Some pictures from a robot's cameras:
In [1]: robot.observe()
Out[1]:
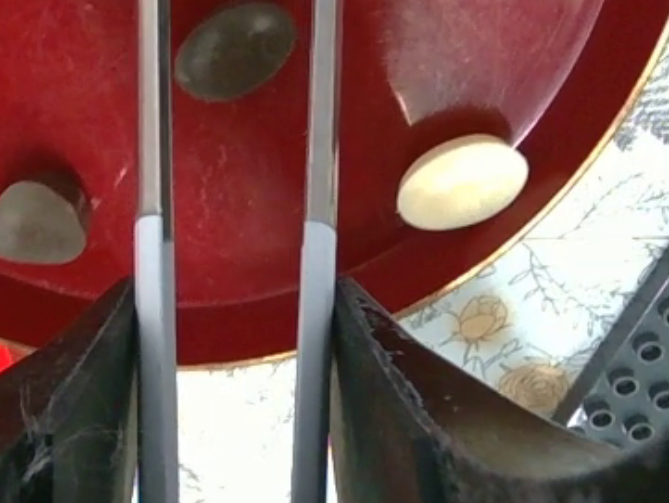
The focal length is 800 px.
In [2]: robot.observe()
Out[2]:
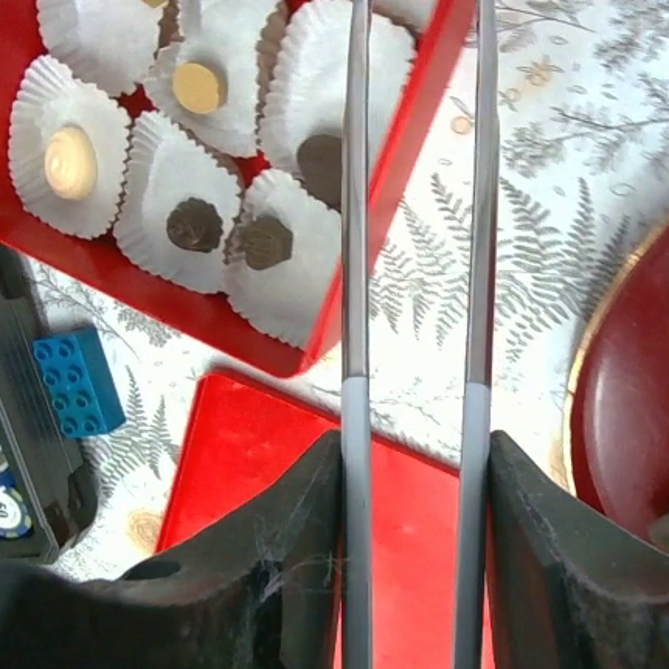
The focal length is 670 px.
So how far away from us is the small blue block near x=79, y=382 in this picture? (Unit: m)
Maybe 0.399 m.
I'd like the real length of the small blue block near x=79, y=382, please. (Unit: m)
I make the small blue block near x=79, y=382 about 0.066 m.
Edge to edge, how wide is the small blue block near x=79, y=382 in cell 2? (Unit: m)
About 0.039 m.
